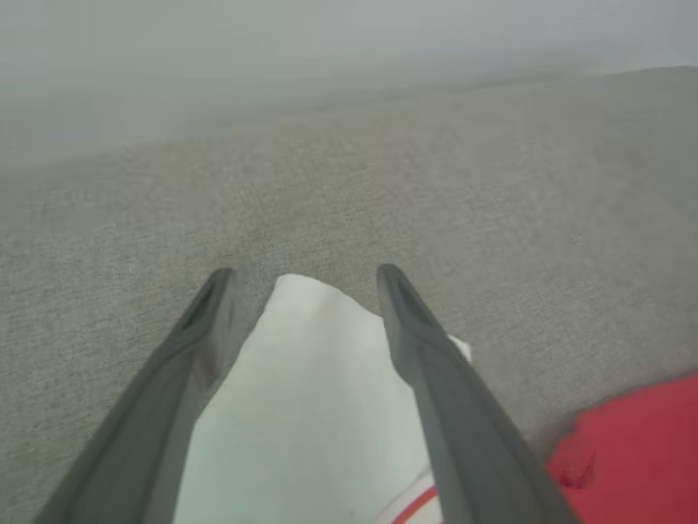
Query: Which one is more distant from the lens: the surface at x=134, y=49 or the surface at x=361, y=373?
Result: The surface at x=134, y=49.
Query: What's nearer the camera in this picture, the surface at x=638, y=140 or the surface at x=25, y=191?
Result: The surface at x=25, y=191.
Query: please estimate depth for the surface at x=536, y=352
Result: 19.8 centimetres.
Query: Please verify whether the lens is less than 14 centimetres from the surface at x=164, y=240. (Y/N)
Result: N.
